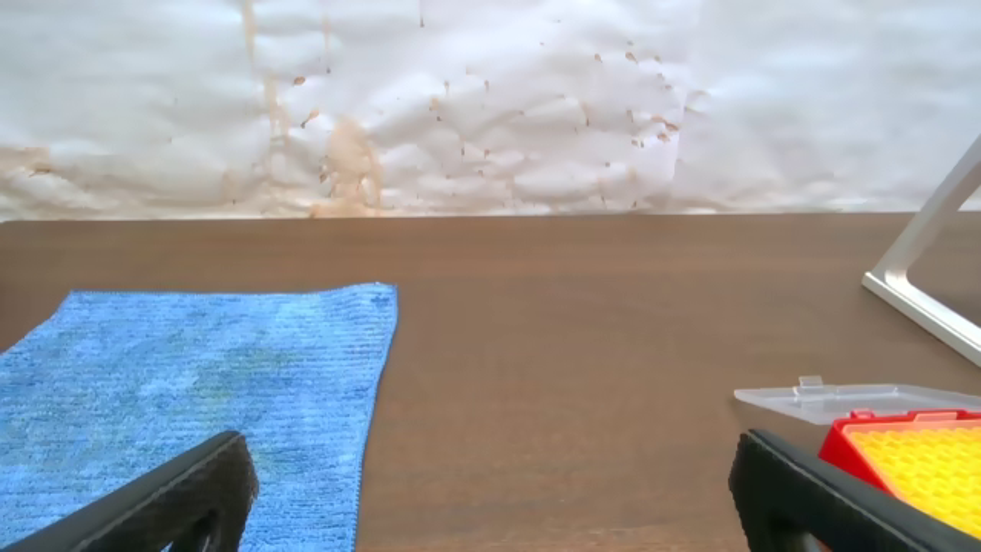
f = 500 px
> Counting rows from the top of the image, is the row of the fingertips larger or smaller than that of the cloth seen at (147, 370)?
larger
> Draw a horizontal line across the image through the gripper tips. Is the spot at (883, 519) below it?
yes
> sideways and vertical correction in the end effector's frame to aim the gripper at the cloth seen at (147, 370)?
25.7 cm left, 14.8 cm down
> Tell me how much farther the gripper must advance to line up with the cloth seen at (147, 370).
20.6 cm
